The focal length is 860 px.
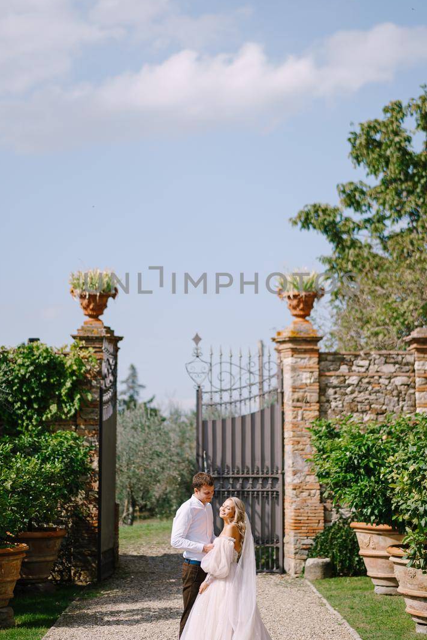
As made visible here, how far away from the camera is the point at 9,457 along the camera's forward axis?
387 inches

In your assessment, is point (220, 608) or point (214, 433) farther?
point (214, 433)

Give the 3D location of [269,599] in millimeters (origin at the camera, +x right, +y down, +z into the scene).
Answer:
(627, 3106, 9751)

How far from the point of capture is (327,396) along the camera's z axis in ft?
39.0

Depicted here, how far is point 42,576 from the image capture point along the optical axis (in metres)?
10.2

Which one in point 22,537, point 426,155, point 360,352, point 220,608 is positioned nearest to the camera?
point 220,608

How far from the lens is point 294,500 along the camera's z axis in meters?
11.6

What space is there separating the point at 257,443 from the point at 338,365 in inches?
61.3

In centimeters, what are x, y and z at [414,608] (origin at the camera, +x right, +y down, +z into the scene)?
(177, 255, 774)

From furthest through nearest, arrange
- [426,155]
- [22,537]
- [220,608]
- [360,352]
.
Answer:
[426,155], [360,352], [22,537], [220,608]

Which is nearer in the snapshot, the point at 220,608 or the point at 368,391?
the point at 220,608

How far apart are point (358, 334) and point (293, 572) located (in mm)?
6116

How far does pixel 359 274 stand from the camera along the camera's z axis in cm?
1814

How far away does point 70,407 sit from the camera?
11.2 meters

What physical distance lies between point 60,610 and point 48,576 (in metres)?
1.18

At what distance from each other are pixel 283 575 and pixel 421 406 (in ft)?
9.57

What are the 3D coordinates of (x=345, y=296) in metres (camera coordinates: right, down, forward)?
(2.71, -0.49, 17.71)

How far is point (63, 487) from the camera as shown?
1011 centimetres

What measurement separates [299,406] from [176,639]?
4474mm

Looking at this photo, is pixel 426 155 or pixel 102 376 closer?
pixel 102 376

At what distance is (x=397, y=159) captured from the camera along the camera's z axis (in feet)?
63.1

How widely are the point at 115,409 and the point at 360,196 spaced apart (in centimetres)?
991

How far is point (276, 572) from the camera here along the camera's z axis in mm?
11765
